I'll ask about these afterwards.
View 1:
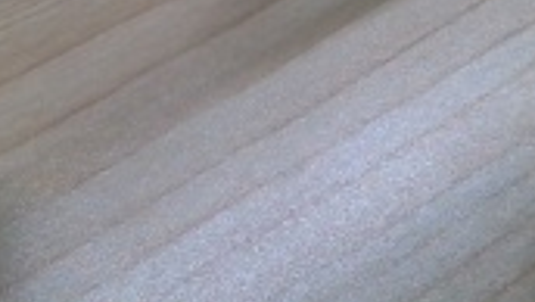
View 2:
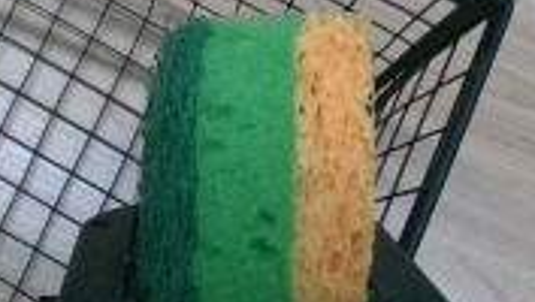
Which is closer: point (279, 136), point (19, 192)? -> Point (279, 136)
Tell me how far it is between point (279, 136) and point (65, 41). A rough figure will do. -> Approx. 142mm
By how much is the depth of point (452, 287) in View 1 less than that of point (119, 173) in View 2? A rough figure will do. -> 90mm
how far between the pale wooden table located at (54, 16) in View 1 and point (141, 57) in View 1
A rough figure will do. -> Approx. 18mm
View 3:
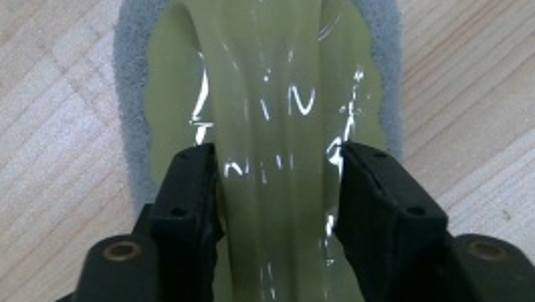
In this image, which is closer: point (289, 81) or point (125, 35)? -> Point (289, 81)
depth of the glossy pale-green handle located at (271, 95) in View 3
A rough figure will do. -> Approx. 93mm
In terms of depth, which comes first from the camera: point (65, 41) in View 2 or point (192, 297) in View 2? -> Point (192, 297) in View 2
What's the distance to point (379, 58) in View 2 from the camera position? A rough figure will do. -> Approx. 213mm
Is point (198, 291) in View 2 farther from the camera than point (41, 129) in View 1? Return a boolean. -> False
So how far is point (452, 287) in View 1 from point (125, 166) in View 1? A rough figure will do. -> Approx. 52mm
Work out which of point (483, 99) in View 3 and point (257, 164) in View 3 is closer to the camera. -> Point (257, 164) in View 3
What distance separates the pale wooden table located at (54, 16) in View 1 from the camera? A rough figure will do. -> Approx. 115mm
